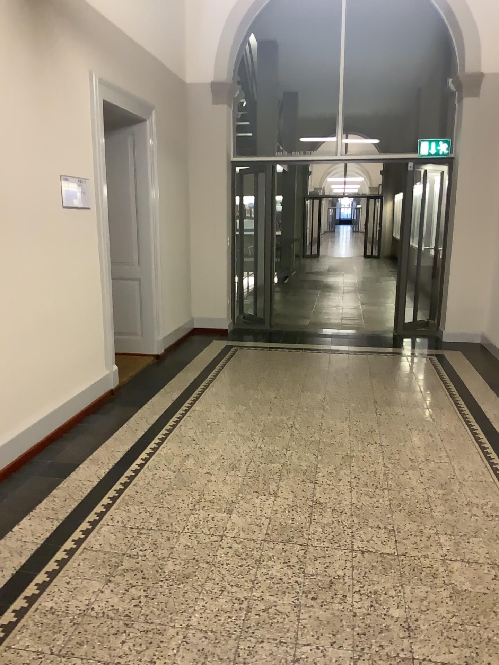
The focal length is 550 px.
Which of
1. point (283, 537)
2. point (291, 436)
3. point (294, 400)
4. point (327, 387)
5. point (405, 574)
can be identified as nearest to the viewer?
point (405, 574)

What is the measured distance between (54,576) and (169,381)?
2.66m

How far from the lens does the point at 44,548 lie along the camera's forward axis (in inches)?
97.3

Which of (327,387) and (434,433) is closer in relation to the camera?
(434,433)

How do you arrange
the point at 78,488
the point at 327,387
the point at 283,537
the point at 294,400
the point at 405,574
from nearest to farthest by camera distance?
1. the point at 405,574
2. the point at 283,537
3. the point at 78,488
4. the point at 294,400
5. the point at 327,387

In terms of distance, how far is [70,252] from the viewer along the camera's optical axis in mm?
3873

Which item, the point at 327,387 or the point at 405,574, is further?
the point at 327,387

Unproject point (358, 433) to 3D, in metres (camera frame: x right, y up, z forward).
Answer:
(0.76, -0.75, 3.80)

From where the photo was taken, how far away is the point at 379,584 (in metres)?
2.26

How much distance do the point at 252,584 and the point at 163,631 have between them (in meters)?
0.41

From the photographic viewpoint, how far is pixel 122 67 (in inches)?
184

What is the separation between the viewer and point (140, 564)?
237cm

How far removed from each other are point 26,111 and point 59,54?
0.67 metres

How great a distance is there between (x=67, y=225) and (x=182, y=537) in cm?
230

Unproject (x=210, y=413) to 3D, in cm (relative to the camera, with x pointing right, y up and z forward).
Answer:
(-29, -67, 418)

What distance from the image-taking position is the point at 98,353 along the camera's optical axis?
4.44m

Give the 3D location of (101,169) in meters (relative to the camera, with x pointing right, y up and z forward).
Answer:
(-1.16, 1.23, 4.35)

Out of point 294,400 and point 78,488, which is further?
point 294,400

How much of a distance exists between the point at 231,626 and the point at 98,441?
6.15ft

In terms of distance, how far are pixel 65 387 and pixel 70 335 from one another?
1.21 ft

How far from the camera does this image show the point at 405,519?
2.72m

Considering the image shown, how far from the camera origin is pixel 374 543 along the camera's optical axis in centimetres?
253

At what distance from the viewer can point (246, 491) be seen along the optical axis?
9.89ft
